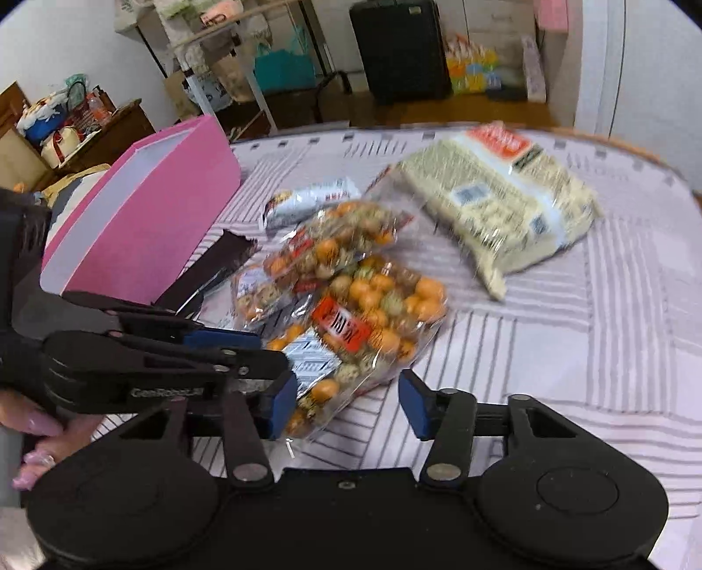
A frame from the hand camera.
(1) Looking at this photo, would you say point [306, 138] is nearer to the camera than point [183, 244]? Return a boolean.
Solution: false
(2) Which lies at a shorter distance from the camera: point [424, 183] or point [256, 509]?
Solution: point [256, 509]
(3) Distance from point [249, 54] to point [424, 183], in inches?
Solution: around 51.5 in
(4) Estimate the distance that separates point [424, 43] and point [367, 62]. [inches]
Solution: around 10.7 in
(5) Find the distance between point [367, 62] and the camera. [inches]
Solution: around 45.5 in
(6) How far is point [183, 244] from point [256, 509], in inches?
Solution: around 14.1 in
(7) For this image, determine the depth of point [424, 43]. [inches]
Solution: around 40.2 in
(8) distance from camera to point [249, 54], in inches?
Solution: around 40.5 in
